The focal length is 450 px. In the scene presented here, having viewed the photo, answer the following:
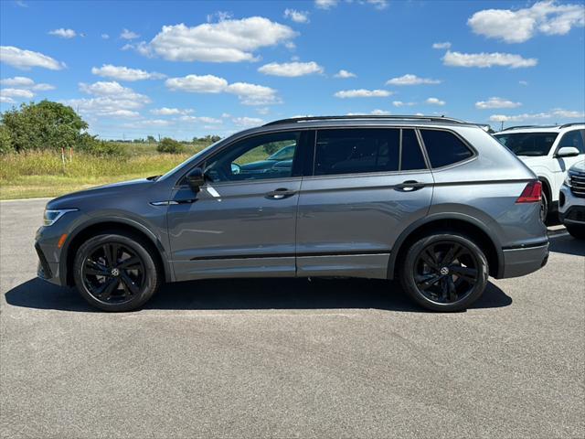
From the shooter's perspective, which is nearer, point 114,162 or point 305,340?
point 305,340

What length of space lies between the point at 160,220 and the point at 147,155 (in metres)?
31.8

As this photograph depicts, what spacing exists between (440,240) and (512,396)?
5.41ft

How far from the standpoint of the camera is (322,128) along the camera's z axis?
14.3 feet

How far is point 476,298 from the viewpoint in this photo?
427 cm

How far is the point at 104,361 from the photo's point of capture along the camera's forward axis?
343 centimetres

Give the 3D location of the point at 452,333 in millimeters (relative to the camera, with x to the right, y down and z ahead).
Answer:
(1374, 975, 3836)

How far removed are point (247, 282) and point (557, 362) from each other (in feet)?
10.7

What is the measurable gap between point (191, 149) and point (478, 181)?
2395 inches

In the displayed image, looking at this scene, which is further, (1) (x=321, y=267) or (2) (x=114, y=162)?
(2) (x=114, y=162)

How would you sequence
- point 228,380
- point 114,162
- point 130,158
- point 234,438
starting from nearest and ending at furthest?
point 234,438 → point 228,380 → point 114,162 → point 130,158

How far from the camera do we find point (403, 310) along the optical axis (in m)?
4.38

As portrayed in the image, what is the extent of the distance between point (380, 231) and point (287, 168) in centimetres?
107

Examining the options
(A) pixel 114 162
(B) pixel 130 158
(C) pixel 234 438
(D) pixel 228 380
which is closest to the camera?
(C) pixel 234 438

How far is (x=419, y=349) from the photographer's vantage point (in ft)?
11.6

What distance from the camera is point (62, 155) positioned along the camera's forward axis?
2273 cm

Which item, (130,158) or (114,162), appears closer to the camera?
(114,162)

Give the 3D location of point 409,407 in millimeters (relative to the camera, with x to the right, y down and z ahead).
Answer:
(719, 1159, 2764)

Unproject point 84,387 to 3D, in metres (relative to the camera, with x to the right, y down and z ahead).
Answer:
(-1.43, 1.15, 3.07)

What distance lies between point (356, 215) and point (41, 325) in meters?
3.10

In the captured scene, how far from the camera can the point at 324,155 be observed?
4.30 metres

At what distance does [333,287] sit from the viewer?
5078 mm

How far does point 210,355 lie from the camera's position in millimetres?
3494
